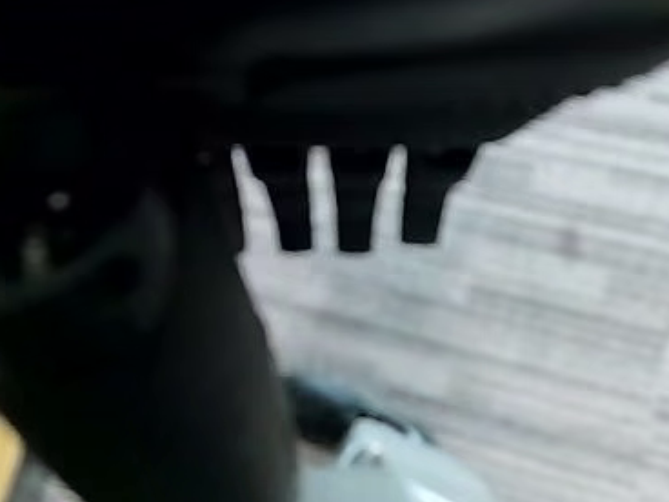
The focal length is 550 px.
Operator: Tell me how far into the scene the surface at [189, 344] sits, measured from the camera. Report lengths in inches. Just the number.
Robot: 2.8
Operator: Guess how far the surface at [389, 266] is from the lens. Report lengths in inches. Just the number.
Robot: 23.6
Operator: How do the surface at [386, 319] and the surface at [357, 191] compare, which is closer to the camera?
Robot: surface at [357, 191]
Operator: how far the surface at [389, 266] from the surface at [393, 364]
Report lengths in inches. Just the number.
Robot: 4.2
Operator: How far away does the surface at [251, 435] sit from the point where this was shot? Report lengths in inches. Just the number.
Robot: 3.4
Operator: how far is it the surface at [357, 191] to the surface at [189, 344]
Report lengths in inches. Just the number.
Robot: 2.1
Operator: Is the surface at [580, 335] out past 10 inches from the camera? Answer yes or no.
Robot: yes
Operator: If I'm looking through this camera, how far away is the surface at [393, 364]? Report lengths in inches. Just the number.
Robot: 22.7
